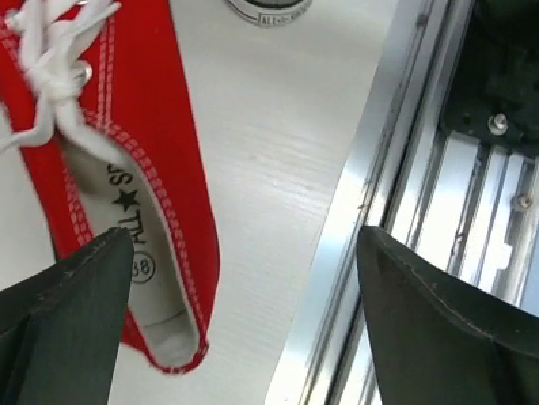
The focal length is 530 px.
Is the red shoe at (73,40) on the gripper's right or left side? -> Left.
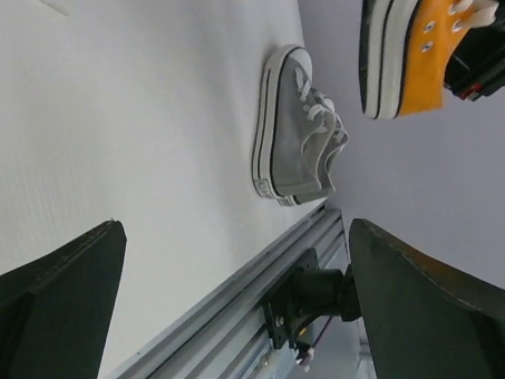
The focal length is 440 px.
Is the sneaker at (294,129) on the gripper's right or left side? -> Right.
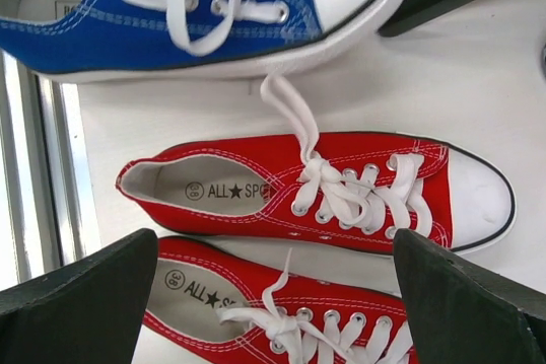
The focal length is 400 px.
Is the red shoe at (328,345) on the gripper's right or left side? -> Right.
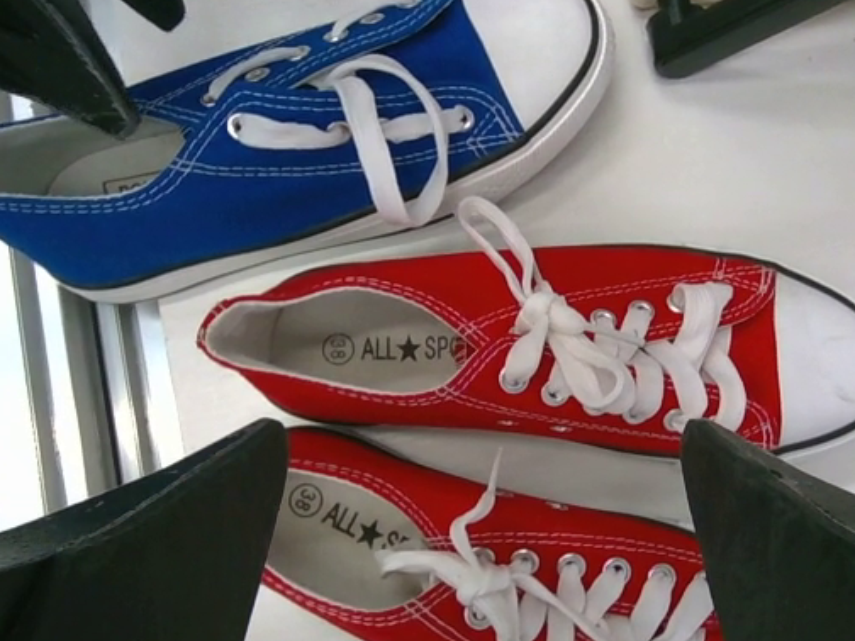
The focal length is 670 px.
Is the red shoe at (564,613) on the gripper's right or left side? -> Right.
